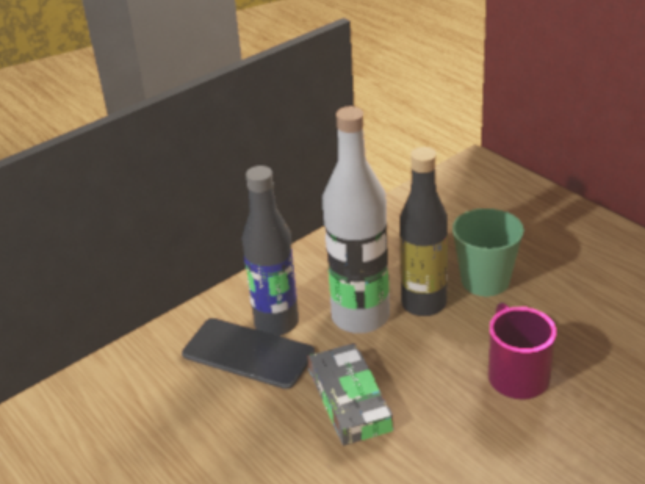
depth to the bottle near [423, 240] ... 1180 mm
the mug near [520, 365] depth estimate ... 1101 mm
viewer distance to the box near [349, 393] ... 1120 mm
the phone near [248, 353] distance to camera ... 1211 mm
d(the phone near [248, 353], the bottle near [423, 240]) ... 259 mm
pixel [315, 254] depth (from camera) ... 1372 mm
